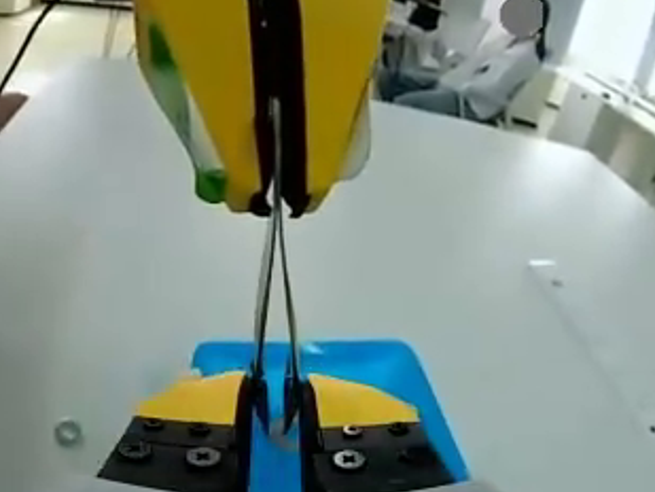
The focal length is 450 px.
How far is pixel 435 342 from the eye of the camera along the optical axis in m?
0.337

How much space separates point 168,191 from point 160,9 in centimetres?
33.9

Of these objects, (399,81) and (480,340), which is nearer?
(480,340)

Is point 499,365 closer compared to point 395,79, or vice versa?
point 499,365

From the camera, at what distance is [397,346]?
0.249 m

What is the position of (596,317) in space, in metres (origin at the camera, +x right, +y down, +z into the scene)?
(0.293, 0.088, 0.423)

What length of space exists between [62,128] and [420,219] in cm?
40.9

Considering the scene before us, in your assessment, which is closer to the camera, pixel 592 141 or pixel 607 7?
pixel 592 141

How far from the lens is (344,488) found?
0.070 m

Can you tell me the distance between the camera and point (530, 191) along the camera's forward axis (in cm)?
65.0

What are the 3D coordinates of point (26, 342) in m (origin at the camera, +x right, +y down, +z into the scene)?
(-0.177, 0.066, 0.223)

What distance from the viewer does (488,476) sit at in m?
0.248

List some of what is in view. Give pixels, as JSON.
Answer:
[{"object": "thin metal tweezers", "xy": [263, 289]}]

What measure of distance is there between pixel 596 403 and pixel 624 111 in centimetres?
295.1

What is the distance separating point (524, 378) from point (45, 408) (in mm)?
333

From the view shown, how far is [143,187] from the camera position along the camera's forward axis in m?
0.384

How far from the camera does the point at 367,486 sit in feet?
0.231

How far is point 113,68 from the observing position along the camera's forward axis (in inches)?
23.24
